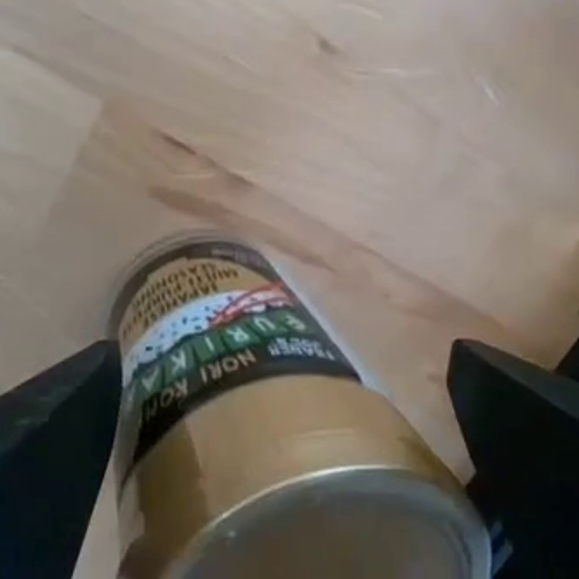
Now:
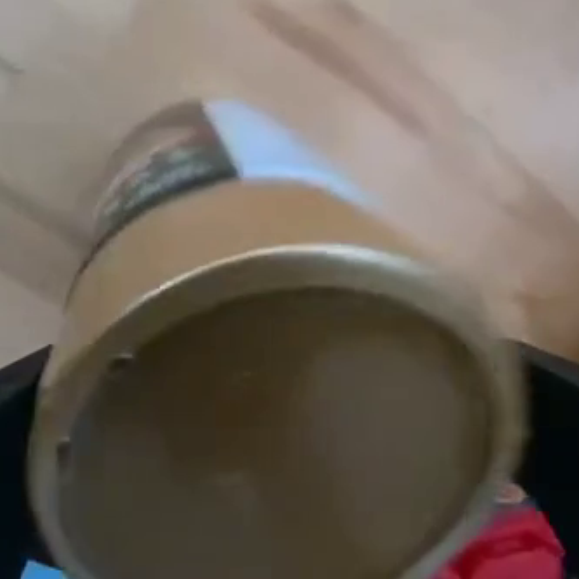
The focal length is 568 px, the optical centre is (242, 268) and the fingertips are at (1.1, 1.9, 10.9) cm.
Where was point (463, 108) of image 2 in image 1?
[351, 238]
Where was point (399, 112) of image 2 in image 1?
[299, 252]
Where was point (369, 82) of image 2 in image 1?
[268, 234]
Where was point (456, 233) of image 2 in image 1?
[368, 338]
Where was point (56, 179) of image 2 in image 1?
[4, 362]
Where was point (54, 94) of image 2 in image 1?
out of view
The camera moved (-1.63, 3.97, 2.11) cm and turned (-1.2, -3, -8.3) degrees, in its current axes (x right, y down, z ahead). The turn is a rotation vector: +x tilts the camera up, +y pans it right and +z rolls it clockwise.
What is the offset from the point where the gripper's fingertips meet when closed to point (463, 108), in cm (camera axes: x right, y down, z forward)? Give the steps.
In image 1: (351, 238)
Lens distortion: small
Without the rotation = (351, 238) rotated by (1.2, 3, 8.3) degrees = (386, 244)
Parallax in y = 244 - 108 = 136 px
Pixels from centre = 244 - 268 = -24 px
Depth = (focal length × move down - pixels from centre × move ahead) / parallax = (568 × 3.97 - (-24) × 2.11) / 136 = (2254.96 - (-50.64)) / 136 = 2305.6 / 136 = 17.0 cm
Right of the camera = (x - centre x) × depth / focal length = (463 - 242) × 17.0 / 568 = 6.6 cm
Down from the camera = (y - centre y) × depth / focal length = (108 - 268) × 17.0 / 568 = -4.8 cm
Offset = (right, down, depth) - fingertips = (6.6, -4.8, 17.0) - (1.1, 1.9, 10.9) = (5.5, -6.7, 6.1) cm
Would the fingertips close on that exact spot? no
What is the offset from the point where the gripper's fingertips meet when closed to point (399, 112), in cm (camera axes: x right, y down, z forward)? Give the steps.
In image 1: (299, 252)
Lens distortion: small
Without the rotation = (299, 252) rotated by (1.2, 3, 8.3) degrees = (332, 251)
Parallax in y = 251 - 112 = 139 px
Pixels from centre = 251 - 268 = -17 px
Depth = (focal length × move down - pixels from centre × move ahead) / parallax = (568 × 3.97 - (-17) × 2.11) / 139 = (2254.96 - (-35.87)) / 139 = 2290.83 / 139 = 16.5 cm
Right of the camera = (x - centre x) × depth / focal length = (399 - 242) × 16.5 / 568 = 4.6 cm
Down from the camera = (y - centre y) × depth / focal length = (112 - 268) × 16.5 / 568 = -4.5 cm
Offset = (right, down, depth) - fingertips = (4.6, -4.5, 16.5) - (1.1, 1.9, 10.9) = (3.5, -6.4, 5.6) cm
Would the fingertips close on that exact spot? no
